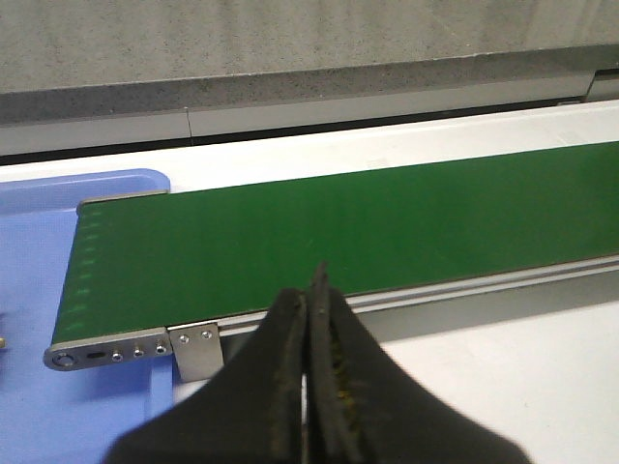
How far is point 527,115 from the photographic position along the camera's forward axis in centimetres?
67.4

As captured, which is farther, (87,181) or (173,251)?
(87,181)

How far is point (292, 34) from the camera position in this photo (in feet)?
2.15

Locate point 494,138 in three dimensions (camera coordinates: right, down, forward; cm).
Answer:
(24.4, -9.5, 63.1)

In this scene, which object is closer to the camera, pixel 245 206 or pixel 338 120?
pixel 245 206

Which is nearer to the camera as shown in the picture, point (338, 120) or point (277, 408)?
point (277, 408)

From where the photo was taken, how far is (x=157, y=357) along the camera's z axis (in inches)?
13.41

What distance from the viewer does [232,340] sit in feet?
1.27

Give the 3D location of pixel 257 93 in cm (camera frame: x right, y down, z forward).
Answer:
(-6.5, -14.5, 58.5)

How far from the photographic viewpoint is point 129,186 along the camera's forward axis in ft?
1.71

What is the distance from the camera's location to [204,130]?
0.61 m

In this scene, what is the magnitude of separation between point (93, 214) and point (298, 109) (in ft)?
0.99

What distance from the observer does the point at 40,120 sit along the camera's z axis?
0.55m

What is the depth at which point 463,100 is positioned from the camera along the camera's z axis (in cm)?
67.8

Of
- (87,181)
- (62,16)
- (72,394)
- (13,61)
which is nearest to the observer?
(72,394)

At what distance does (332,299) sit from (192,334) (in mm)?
254

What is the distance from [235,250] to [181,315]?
7.2cm

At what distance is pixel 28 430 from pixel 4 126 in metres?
0.36

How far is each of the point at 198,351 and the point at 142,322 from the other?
0.05m

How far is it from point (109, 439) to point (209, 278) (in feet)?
0.43

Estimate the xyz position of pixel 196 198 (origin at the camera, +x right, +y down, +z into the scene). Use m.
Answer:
(-0.104, -0.011, 0.436)

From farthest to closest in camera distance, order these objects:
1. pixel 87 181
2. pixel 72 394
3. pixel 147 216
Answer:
1. pixel 87 181
2. pixel 147 216
3. pixel 72 394

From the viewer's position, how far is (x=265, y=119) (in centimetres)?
60.9
